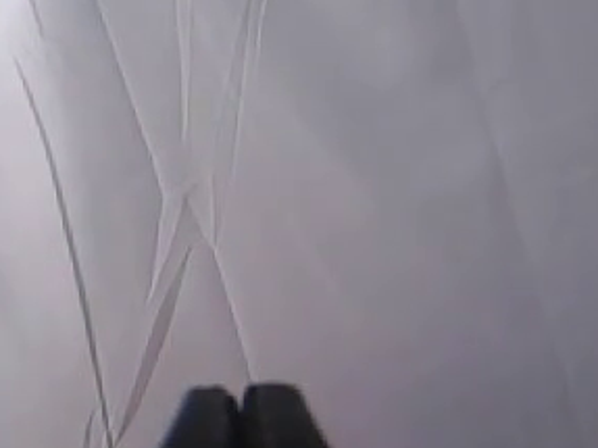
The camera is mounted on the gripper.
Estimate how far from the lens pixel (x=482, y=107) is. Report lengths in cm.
roughly 79.9 centimeters

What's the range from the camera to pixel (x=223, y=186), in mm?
roughly 849 millimeters

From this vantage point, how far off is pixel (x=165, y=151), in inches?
roughly 33.8 inches

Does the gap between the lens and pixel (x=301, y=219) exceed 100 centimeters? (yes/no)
no

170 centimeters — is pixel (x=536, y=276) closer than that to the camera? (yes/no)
yes

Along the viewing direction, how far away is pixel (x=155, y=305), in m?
roughly 0.875 meters

